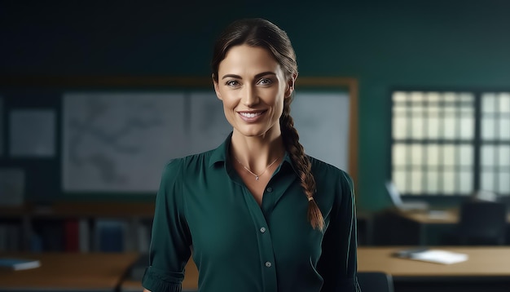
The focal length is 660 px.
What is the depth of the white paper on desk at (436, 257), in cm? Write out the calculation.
Edges: (412, 253), (465, 261)
True size ≈ 29.4 cm
Size in the image = √((465 − 412)² + (261 − 253)²) = 54 px
Distance from the camera = focal length × true size / size in the image = 660 × 29.4 / 54 = 359.3 cm
